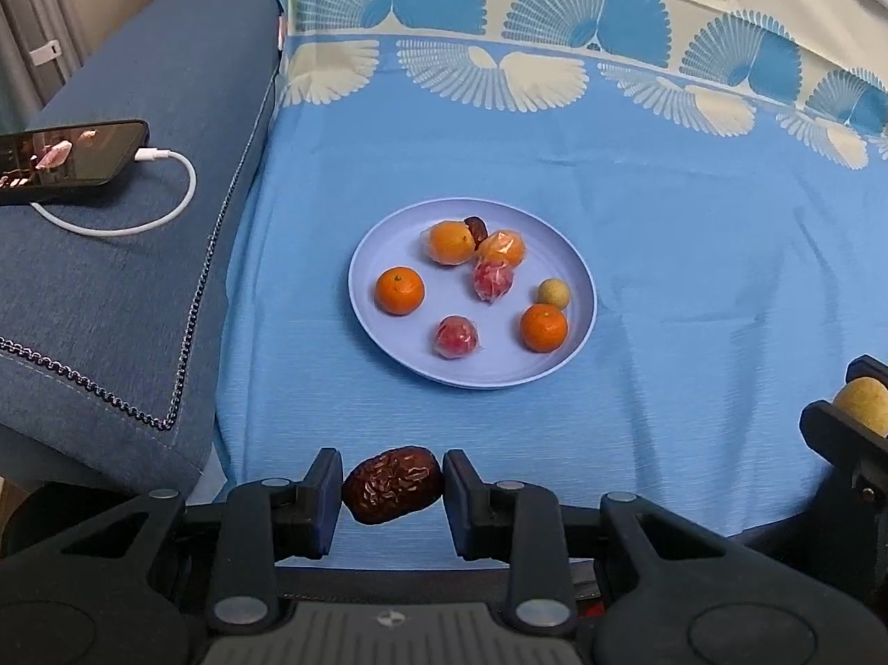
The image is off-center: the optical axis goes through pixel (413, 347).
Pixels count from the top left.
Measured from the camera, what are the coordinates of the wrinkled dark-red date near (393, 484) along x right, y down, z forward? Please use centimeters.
-0.1, 4.0, 13.6
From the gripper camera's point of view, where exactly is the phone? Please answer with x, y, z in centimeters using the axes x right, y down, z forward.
-22.9, -11.4, 26.8
